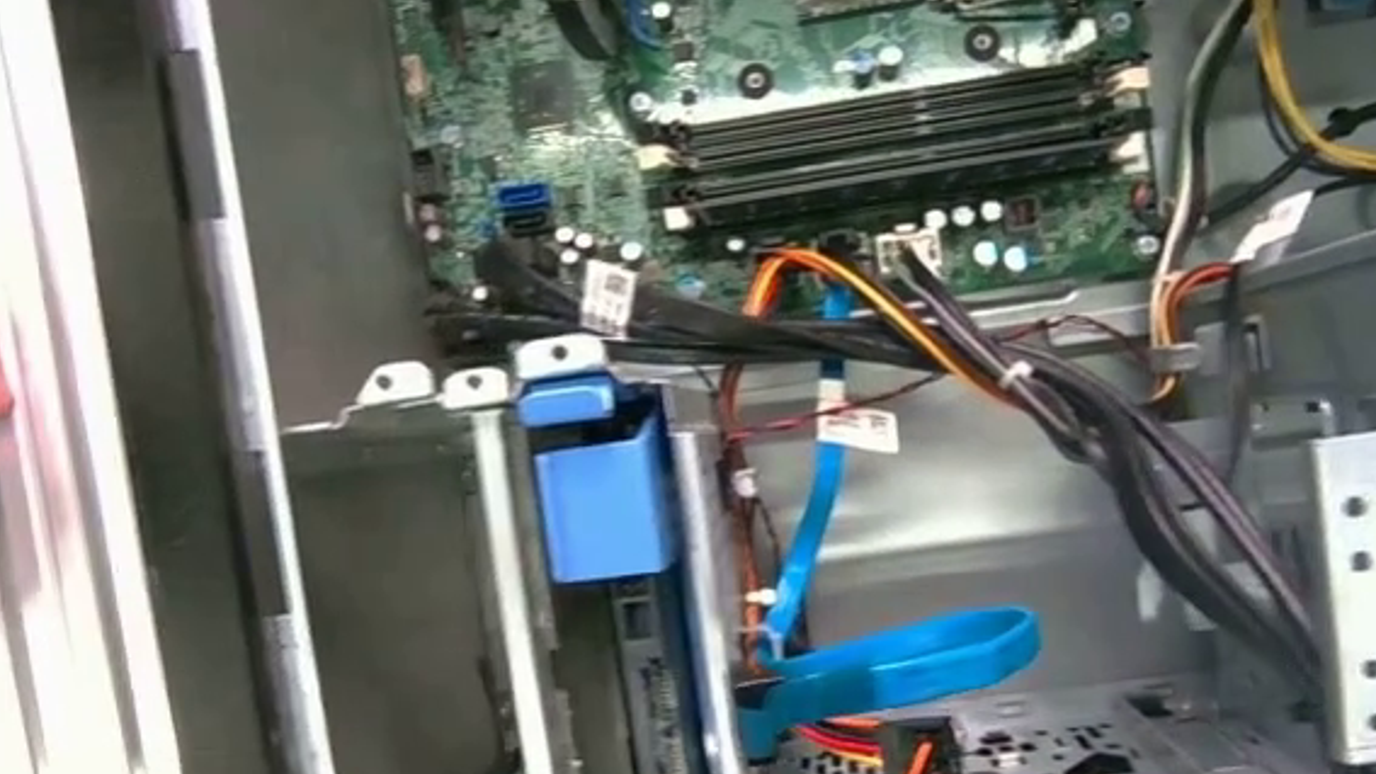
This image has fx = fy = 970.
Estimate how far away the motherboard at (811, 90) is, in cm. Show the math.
True size ≈ 24.1 cm
Endpoints: (404, 90), (1144, 90)
Apparent size = 1144 - 404 = 740 px
Depth = focal length × true size / apparent size = 970 × 24.1 / 740 = 31.6 cm
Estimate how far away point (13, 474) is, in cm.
37.0
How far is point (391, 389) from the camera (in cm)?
19.1
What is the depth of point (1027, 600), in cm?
34.0
